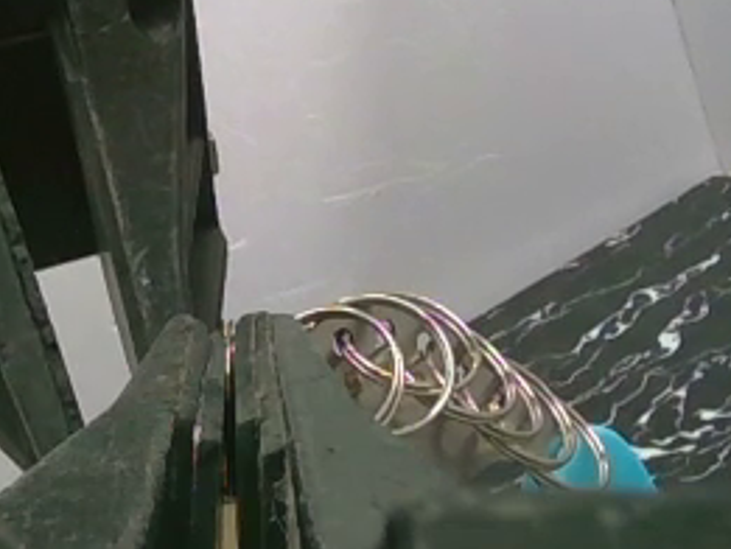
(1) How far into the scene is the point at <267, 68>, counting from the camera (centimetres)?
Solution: 84.9 centimetres
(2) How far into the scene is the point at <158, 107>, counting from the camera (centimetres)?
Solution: 16.1 centimetres
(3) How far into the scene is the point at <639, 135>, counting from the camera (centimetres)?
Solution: 100.7 centimetres
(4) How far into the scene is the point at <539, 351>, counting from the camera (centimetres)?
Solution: 83.4 centimetres
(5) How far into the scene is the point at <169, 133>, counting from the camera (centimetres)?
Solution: 16.2 centimetres
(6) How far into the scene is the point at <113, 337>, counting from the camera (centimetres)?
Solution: 83.6 centimetres
